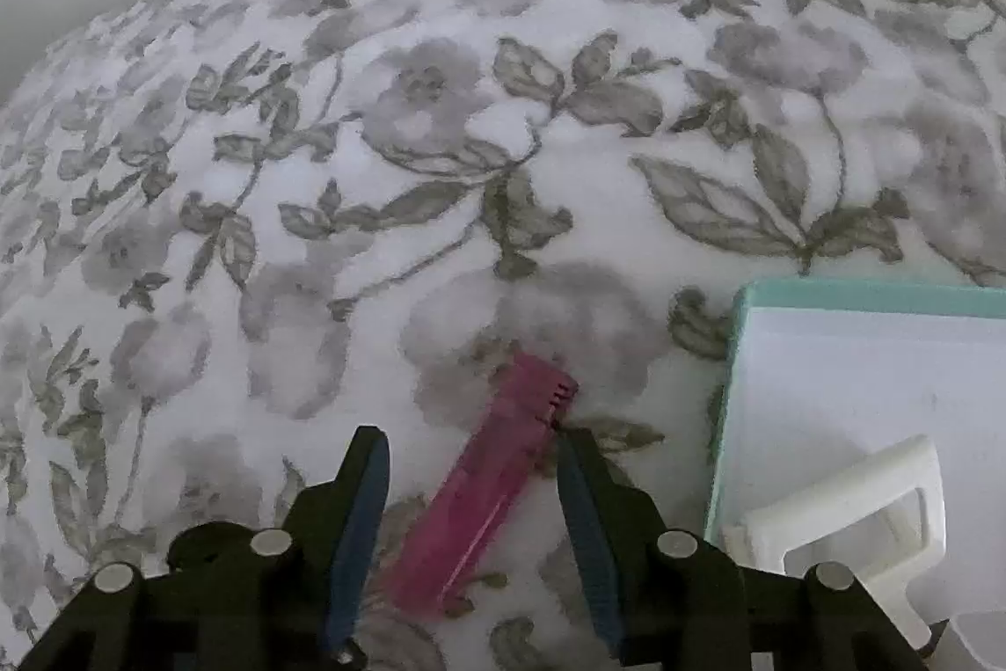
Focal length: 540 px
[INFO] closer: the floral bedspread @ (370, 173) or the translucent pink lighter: the translucent pink lighter
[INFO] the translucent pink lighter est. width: 2.0cm
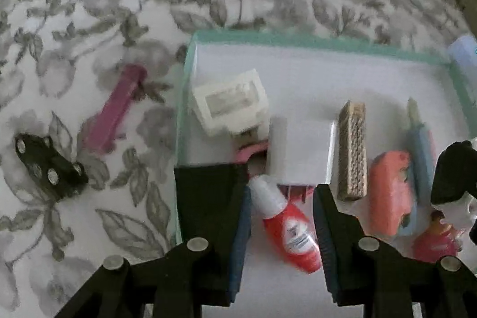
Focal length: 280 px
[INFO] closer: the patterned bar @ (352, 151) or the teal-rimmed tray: the patterned bar
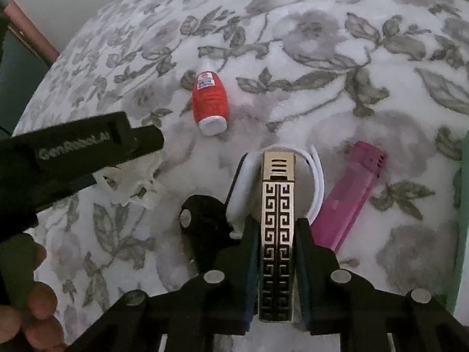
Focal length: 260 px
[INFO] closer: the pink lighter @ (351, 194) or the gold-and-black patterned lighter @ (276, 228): the gold-and-black patterned lighter
